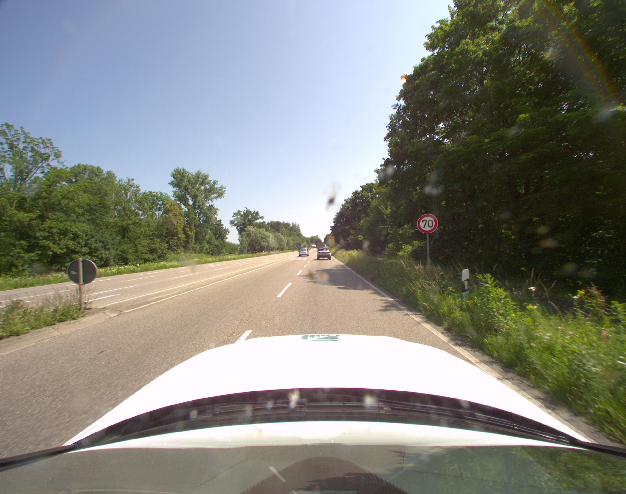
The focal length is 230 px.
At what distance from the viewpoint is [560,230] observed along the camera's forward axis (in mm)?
10364

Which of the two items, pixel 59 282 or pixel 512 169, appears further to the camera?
pixel 59 282

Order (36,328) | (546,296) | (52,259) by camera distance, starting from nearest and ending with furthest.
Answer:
(36,328) → (546,296) → (52,259)

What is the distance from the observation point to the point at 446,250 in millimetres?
19319

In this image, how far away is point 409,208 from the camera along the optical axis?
13.3m

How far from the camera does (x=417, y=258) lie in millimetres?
22697

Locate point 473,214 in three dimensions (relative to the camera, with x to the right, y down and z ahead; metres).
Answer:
(10.32, -2.02, 15.45)

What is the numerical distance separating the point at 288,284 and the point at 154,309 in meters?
4.97

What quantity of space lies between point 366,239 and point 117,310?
4589 centimetres

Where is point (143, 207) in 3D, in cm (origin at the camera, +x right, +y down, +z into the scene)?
(-2909, -627, 3909)

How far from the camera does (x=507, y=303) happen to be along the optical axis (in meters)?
3.87

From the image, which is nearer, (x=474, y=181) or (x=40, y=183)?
(x=474, y=181)

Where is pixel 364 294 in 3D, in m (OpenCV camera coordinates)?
(1.54, 1.58, 7.65)

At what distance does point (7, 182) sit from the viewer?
74.6 ft

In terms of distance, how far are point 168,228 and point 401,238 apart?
44.0 meters

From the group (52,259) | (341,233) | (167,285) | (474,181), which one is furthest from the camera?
(341,233)

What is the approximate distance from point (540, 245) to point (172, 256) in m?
56.1

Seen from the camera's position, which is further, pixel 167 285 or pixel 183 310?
pixel 167 285

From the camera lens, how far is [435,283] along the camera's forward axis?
228 inches

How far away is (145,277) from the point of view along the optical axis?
1968 cm

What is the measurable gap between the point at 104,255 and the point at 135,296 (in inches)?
1293

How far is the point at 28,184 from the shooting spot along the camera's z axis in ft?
85.1

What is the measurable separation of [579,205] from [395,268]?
228 inches
